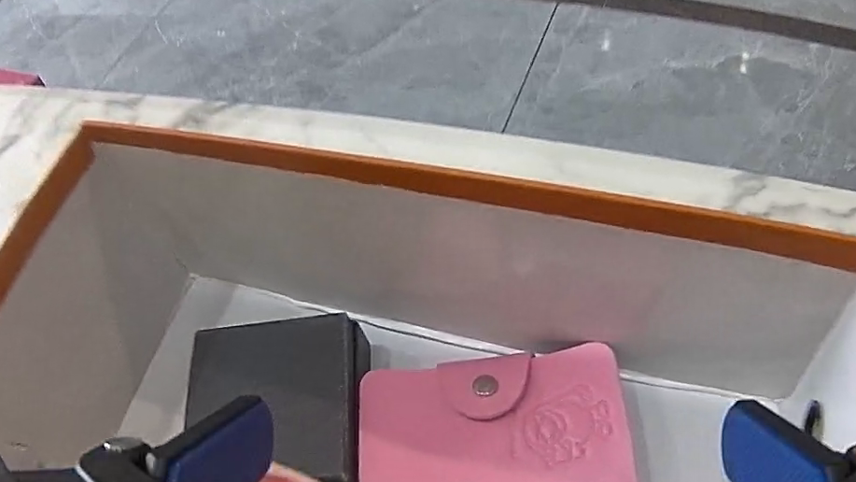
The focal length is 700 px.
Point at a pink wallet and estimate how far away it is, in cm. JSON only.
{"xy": [498, 454], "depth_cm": 24.6}
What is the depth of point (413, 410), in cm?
26.0
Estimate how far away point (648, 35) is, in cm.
102.7
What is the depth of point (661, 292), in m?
0.221
